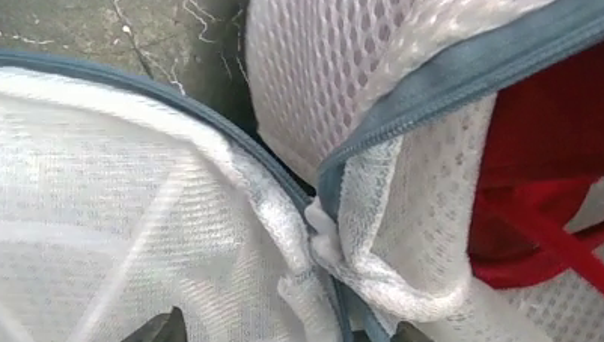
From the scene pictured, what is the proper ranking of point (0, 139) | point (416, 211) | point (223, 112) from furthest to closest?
point (223, 112) > point (0, 139) > point (416, 211)

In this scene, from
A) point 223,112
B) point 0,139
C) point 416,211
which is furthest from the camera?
point 223,112

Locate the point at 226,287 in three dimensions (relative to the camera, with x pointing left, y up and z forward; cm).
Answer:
(2.0, -3.2, 17.5)

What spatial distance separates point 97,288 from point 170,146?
46 millimetres

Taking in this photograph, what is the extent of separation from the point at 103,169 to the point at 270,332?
0.063 metres

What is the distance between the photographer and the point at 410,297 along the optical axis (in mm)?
131

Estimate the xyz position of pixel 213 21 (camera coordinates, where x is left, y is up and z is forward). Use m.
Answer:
(0.030, 0.050, 0.228)

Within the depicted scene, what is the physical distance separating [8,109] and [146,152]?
0.035 m

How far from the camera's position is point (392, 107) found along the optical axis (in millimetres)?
108

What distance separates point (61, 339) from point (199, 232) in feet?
0.174

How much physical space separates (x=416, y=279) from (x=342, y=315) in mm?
51

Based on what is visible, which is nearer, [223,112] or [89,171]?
[89,171]

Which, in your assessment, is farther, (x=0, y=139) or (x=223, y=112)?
(x=223, y=112)

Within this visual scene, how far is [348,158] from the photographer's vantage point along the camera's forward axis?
12.4cm

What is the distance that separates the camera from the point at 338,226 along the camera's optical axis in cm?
13.8

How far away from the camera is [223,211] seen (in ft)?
0.543

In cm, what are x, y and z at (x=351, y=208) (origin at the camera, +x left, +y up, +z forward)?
(-1.0, -0.8, 12.9)

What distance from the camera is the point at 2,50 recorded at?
20.2 cm

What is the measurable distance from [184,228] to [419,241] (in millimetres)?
67

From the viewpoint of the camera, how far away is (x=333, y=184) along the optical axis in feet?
0.434

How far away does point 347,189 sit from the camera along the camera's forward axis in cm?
12.8

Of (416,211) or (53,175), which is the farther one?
(53,175)

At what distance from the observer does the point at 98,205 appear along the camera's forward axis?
16.5 cm
